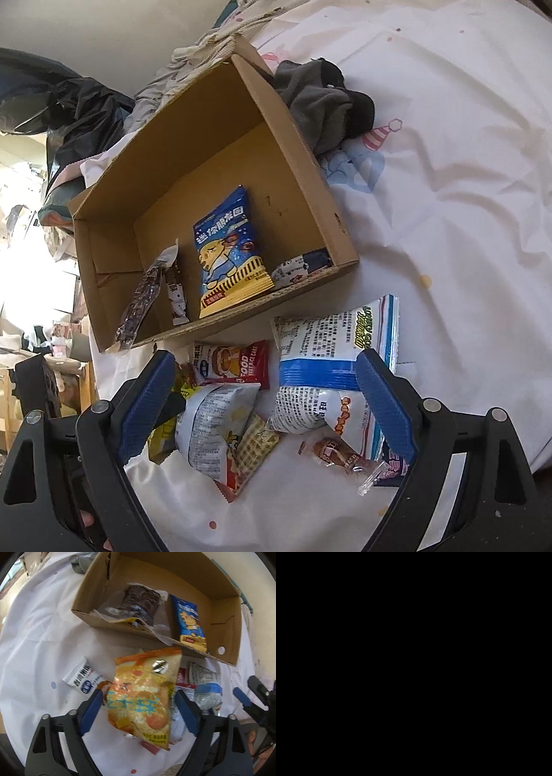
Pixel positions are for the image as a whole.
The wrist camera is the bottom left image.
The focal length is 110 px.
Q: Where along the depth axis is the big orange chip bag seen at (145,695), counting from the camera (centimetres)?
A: It's roughly 8.9 cm from the lens.
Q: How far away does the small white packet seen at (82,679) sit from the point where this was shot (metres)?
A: Roughly 0.119 m from the viewpoint.
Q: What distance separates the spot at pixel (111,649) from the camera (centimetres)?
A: Depth: 15.3 cm.
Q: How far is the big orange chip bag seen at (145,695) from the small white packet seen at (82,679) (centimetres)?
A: approx 8.1 cm
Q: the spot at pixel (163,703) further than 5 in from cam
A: No
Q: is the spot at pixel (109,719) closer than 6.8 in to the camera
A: Yes
